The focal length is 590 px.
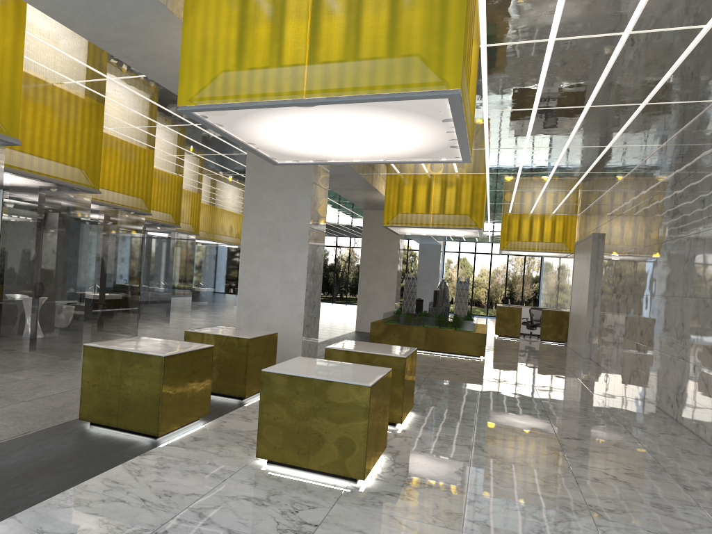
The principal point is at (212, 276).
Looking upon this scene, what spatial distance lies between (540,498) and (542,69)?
6.90m

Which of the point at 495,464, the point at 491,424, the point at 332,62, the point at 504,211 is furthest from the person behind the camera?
the point at 504,211

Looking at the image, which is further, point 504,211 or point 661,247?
point 504,211

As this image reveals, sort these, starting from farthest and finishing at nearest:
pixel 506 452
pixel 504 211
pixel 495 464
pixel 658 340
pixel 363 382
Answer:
pixel 504 211, pixel 658 340, pixel 506 452, pixel 495 464, pixel 363 382

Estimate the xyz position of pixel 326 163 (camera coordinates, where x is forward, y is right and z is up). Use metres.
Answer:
(9.54, 1.85, 1.82)

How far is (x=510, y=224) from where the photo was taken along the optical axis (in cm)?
2816

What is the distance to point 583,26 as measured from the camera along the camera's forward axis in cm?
795

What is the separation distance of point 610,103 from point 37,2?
10341 millimetres

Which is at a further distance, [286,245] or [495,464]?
[286,245]

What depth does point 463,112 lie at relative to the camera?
6242mm

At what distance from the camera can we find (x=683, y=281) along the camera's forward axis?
11654mm

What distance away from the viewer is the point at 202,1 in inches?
268

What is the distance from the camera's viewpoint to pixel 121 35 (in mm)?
8011

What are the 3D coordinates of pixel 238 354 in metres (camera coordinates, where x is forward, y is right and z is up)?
(10.42, 0.46, -1.37)

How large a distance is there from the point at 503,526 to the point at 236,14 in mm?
5996

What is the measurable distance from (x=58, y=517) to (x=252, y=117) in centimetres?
481

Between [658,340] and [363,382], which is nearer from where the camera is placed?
[363,382]

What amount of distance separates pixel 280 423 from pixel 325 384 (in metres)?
0.72

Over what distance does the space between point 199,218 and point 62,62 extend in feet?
59.3

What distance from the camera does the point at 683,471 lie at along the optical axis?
26.4 feet

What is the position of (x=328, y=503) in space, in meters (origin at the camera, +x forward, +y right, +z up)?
(6.07, 1.19, -2.32)

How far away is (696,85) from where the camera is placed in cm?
986

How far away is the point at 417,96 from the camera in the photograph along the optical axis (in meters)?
5.79
